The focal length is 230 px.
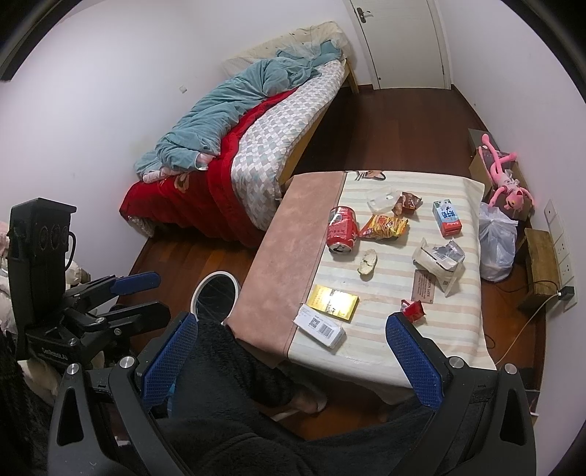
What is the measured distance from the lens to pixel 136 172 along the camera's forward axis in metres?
1.496

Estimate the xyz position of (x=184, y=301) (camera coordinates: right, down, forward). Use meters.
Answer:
(-0.669, 0.327, 1.282)

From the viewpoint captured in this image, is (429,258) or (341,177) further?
(341,177)

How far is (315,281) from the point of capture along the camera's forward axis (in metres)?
0.530

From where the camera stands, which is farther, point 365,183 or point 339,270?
point 365,183

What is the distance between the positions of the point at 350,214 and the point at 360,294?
0.193 metres

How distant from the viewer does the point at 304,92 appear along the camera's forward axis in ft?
4.074

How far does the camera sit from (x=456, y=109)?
1.356 meters

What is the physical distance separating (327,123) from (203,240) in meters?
1.462

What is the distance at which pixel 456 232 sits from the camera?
1.413 feet

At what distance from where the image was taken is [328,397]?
72.3cm

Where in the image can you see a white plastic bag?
(496, 243)

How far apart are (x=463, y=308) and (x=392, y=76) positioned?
2.587 m

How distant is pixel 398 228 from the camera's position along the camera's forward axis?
1.620 ft

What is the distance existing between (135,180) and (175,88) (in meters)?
1.117

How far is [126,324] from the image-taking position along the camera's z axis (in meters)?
0.106

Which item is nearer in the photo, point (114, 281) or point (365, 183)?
point (114, 281)

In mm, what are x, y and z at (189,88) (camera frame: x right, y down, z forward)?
(-1140, -1818, 1876)
